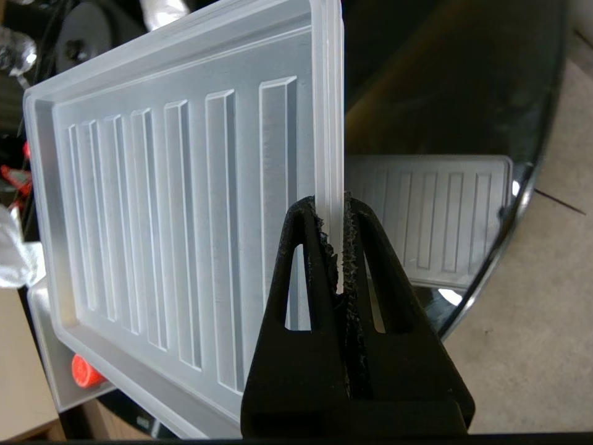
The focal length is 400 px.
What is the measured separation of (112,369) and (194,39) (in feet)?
0.63

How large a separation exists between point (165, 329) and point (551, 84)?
312 mm

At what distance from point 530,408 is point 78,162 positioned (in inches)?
29.68

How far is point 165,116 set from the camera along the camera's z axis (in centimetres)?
19.4

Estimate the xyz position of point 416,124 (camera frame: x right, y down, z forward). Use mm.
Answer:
(100, -83, 337)

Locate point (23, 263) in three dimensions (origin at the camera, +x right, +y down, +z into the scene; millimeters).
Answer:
(-431, 65, 616)

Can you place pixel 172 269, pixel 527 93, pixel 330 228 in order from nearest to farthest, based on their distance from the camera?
pixel 330 228 → pixel 172 269 → pixel 527 93

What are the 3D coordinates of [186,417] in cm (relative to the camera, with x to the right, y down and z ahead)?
(-5.5, 9.6, 19.4)

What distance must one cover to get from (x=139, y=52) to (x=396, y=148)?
226mm

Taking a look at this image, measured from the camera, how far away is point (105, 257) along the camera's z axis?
0.25 metres

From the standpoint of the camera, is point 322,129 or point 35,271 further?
point 35,271

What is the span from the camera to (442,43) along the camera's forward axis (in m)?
0.33

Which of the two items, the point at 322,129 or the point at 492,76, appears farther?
the point at 492,76

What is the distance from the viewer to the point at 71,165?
10.32 inches

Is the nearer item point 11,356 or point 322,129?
point 322,129

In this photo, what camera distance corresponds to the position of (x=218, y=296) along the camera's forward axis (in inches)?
7.32

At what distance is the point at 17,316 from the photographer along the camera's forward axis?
4.490 feet

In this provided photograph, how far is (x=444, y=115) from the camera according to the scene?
0.33 m

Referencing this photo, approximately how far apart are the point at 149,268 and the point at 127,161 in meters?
0.06

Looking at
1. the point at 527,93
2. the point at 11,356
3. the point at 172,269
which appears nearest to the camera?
the point at 172,269

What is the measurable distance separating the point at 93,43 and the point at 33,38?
0.657ft

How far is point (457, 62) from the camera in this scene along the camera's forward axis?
320mm

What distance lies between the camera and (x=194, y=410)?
7.61 inches
